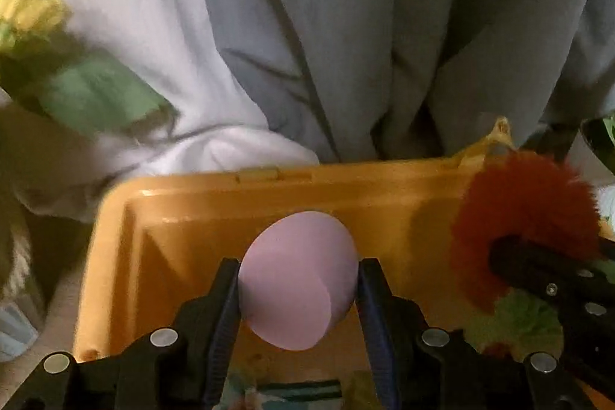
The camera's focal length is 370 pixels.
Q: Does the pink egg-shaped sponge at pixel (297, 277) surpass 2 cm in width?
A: Yes
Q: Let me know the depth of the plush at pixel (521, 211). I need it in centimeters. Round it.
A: Around 14 cm
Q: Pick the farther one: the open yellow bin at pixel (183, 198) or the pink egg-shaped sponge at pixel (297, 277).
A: The open yellow bin
